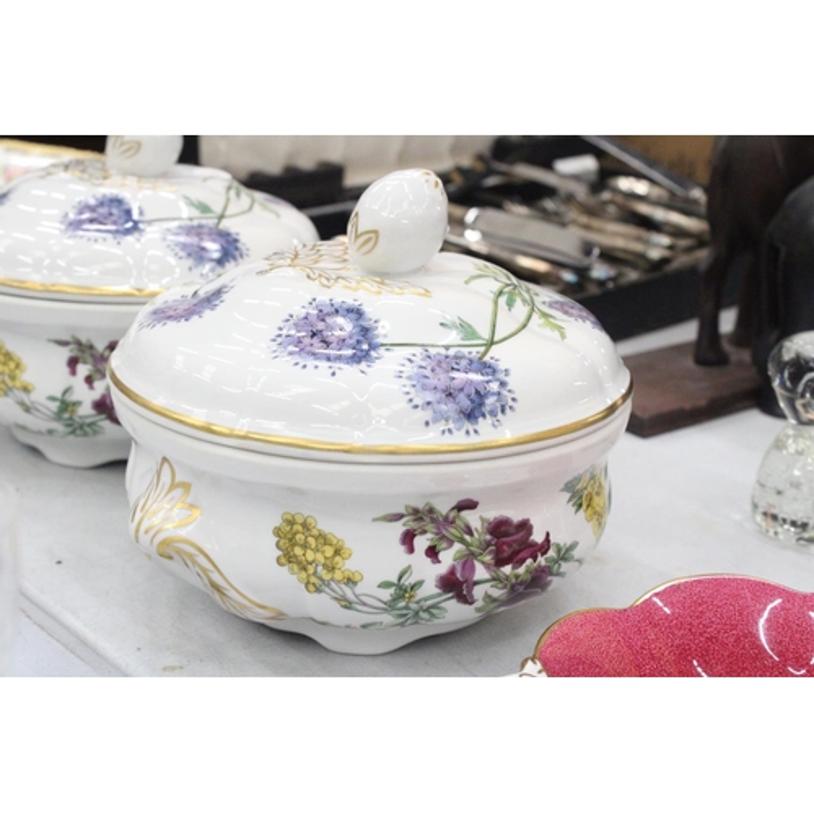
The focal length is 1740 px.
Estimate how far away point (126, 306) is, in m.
0.920
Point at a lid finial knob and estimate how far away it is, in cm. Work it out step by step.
Pixel: (399, 223)
Edges: (363, 271), (435, 175)
Size in the image = sqrt((435 - 363)^2 + (271 - 175)^2) = 120 px
Real size ≈ 5.5 cm
Depth = focal length * real size / size in the image = 1740 * 5.5 / 120 = 79.8 cm
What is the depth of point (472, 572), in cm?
77.3
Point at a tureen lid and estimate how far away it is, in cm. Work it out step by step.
Pixel: (373, 345)
Edges: (119, 345), (612, 345)
Size in the image = 612 - 119 = 493 px
Real size ≈ 21.9 cm
Depth = focal length * real size / size in the image = 1740 * 21.9 / 493 = 77.3 cm
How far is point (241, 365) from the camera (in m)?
0.760
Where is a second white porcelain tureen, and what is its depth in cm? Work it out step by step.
Pixel: (368, 428)
Edges: (134, 438), (622, 424)
Size in the image = sqrt((622 - 134)^2 + (438 - 424)^2) = 488 px
Real size ≈ 21.6 cm
Depth = focal length * real size / size in the image = 1740 * 21.6 / 488 = 77.0 cm
